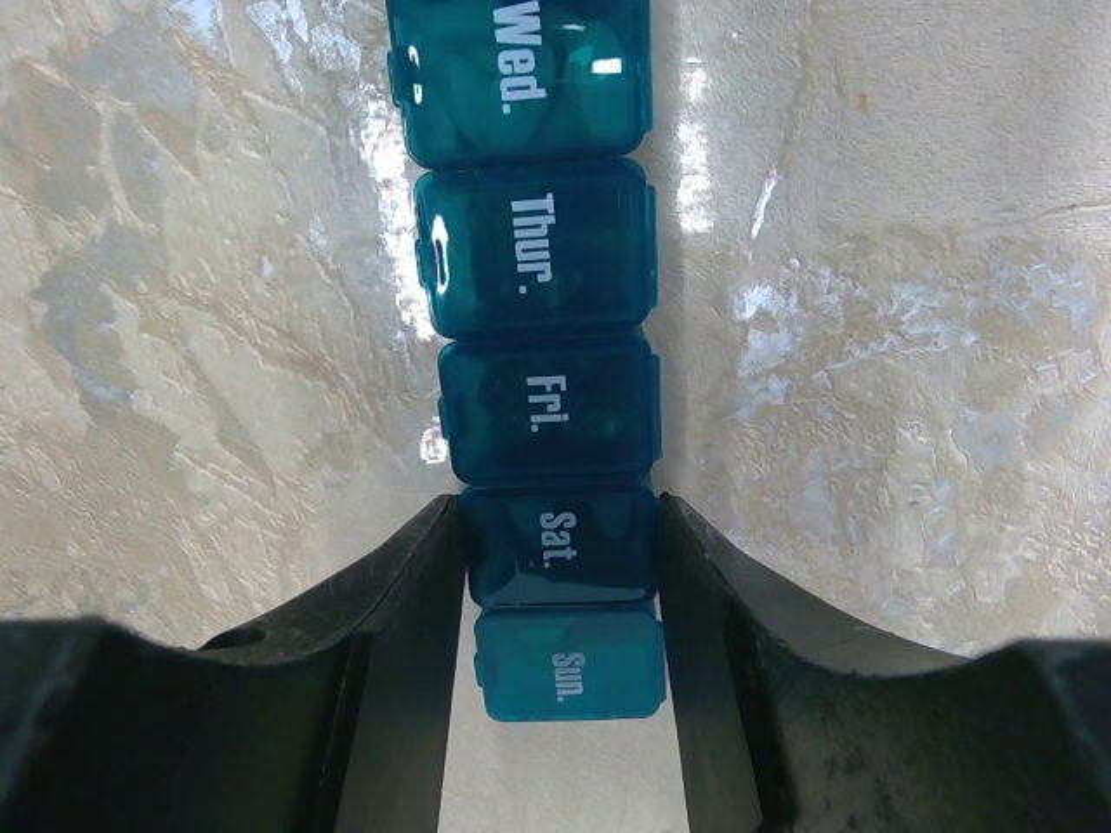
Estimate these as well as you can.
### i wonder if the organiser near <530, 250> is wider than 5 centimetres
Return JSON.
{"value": false}

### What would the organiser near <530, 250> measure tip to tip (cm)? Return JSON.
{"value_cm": 4.2}

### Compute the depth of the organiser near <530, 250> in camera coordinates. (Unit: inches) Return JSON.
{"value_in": 4.7}

